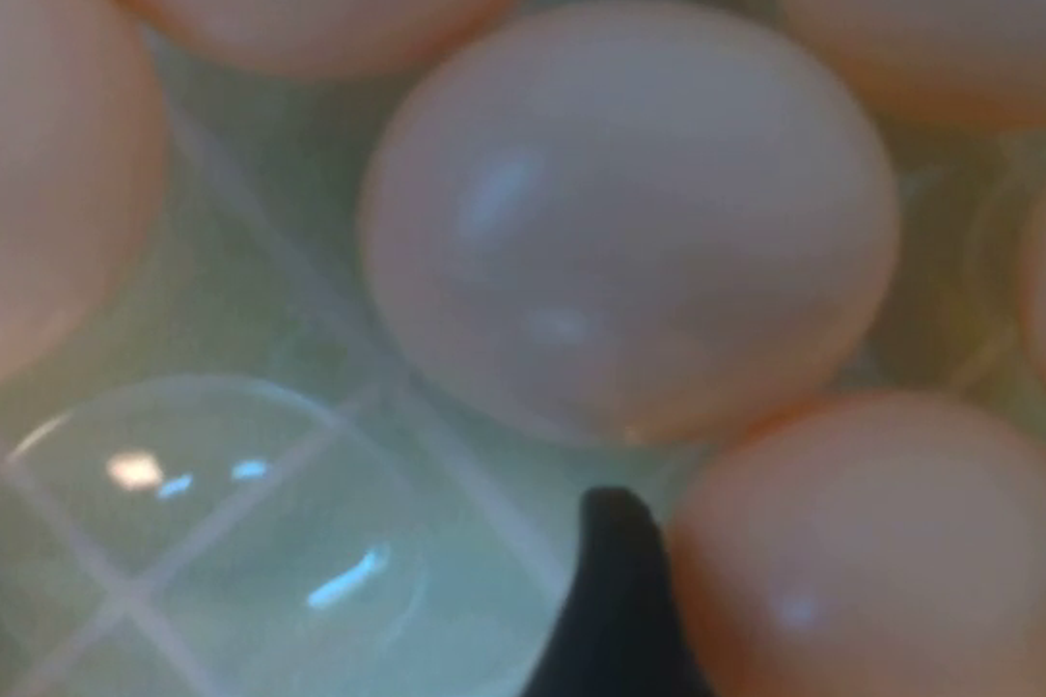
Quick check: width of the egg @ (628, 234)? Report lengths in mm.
53 millimeters

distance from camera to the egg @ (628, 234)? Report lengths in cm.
10.8 centimeters

